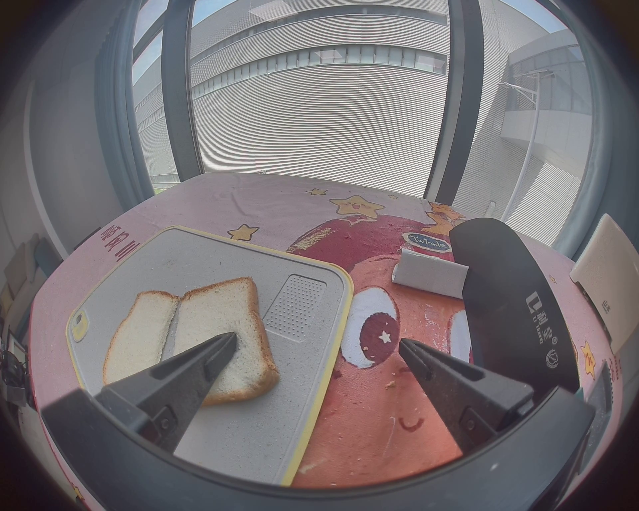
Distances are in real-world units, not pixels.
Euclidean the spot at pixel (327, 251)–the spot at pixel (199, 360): 5.3 in
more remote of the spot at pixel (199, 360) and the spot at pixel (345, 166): the spot at pixel (345, 166)
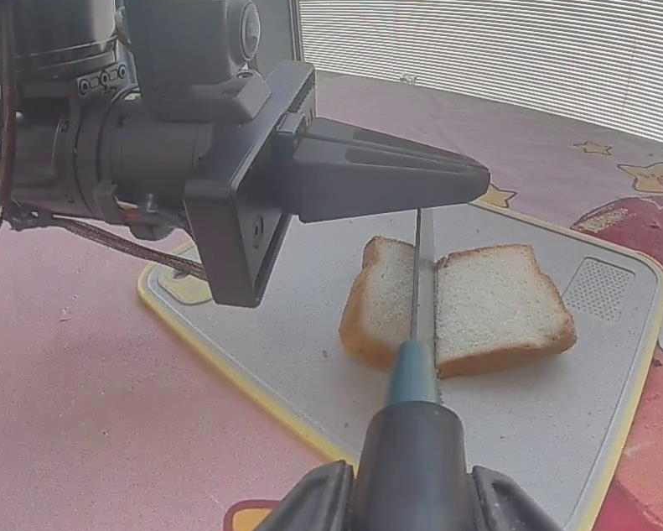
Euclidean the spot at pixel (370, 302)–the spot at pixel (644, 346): 5.1 in
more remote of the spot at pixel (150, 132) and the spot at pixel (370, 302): the spot at pixel (370, 302)
